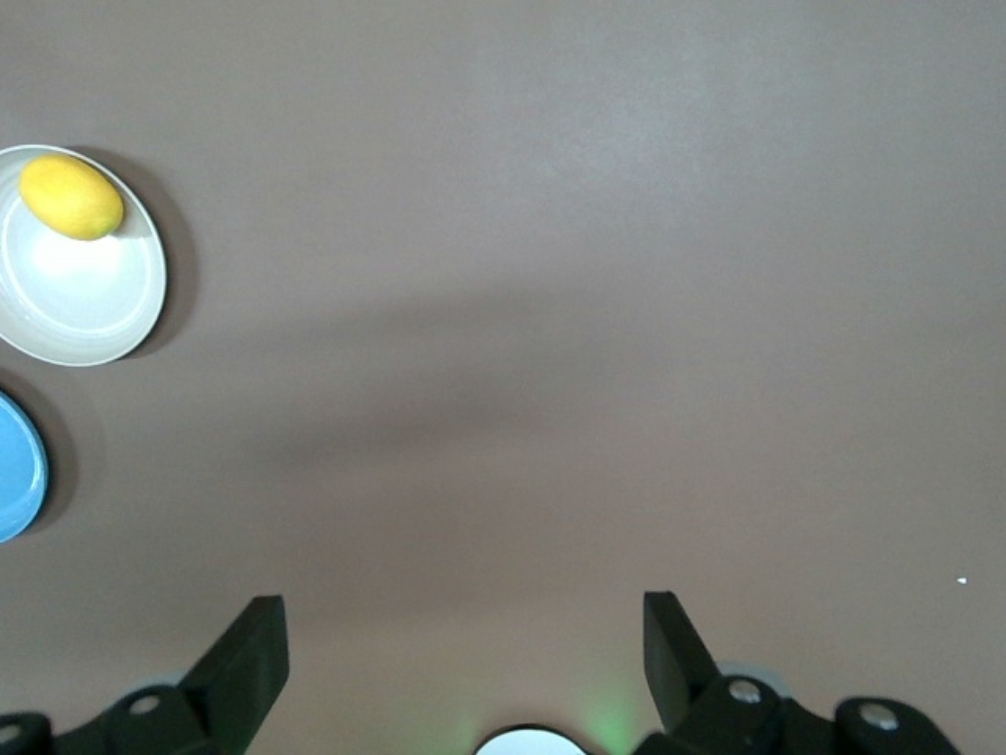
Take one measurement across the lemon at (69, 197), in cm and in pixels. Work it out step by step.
Actual size ≈ 6.2 cm
Edges: (45, 222), (96, 171)
Size in the image = √((96 − 45)² + (222 − 171)²) = 72 px
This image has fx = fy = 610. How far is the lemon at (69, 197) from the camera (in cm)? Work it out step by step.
Distance from the camera = focal length × actual size ÷ size in the image = 610 × 6.2 ÷ 72 = 52.5 cm
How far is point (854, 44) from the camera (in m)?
0.49
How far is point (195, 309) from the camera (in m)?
0.58
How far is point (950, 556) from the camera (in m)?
0.61
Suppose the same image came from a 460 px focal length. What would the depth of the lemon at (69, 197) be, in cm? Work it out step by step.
Distance from the camera = focal length × actual size ÷ size in the image = 460 × 6.2 ÷ 72 = 39.6 cm
